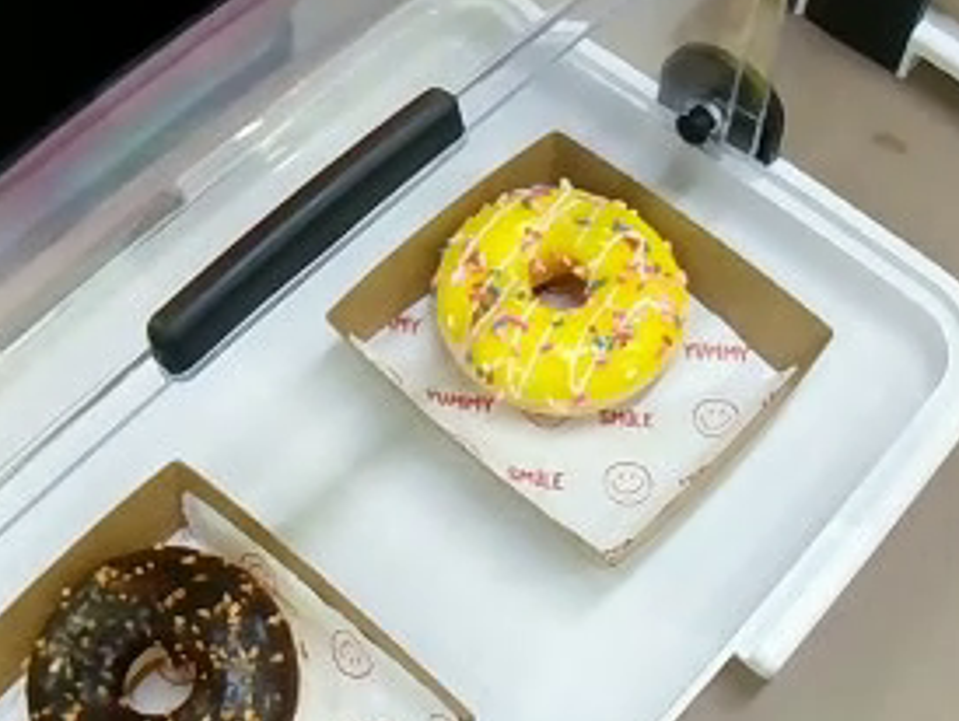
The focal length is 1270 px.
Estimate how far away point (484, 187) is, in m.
0.48
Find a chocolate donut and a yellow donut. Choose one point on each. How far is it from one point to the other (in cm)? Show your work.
Chocolate donut: at (176, 600), depth ≈ 40.9 cm
Yellow donut: at (558, 362), depth ≈ 45.0 cm
Difference across the image ≈ 15.2 cm
Depth difference = 45.0 − 40.9 = 4.1 cm
Total distance = √(difference across the image² + depth difference²) = √(15.2² + 4.1²) = 15.7 cm
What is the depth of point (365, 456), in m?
0.47
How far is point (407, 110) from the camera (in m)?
0.29
